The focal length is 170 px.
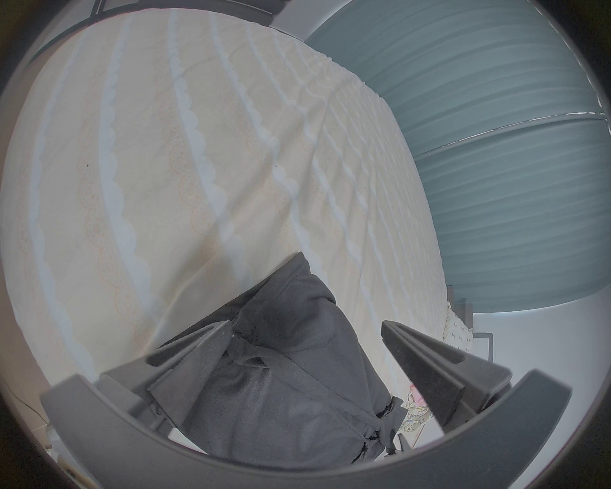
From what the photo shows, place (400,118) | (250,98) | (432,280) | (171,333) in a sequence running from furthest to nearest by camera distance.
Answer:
(400,118), (432,280), (250,98), (171,333)

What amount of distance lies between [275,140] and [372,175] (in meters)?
0.250

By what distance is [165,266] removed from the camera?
3.79 inches

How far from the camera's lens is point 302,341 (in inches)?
5.52

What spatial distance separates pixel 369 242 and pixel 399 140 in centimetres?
79.6

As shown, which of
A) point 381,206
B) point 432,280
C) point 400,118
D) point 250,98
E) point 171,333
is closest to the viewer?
point 171,333

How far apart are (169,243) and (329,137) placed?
28.0cm

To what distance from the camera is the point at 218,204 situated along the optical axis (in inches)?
5.01

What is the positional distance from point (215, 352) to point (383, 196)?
40.9 cm

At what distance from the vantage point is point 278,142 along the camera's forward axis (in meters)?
0.173

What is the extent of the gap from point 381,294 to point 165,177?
1.136ft

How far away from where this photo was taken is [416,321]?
425mm

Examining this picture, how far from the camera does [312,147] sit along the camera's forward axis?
0.204 meters

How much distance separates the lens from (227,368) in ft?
0.335

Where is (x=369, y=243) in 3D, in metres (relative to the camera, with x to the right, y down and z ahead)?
(0.111, -0.003, 0.276)

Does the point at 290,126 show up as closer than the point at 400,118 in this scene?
Yes

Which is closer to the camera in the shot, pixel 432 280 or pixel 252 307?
pixel 252 307

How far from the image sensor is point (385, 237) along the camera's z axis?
33.0 centimetres

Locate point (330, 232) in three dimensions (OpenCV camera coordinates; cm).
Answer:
(3.3, -1.6, 21.2)

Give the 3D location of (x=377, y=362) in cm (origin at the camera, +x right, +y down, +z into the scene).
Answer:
(13.9, 22.3, 25.9)

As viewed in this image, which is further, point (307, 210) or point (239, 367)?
point (307, 210)

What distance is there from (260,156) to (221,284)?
130 mm

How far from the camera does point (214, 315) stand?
112 mm
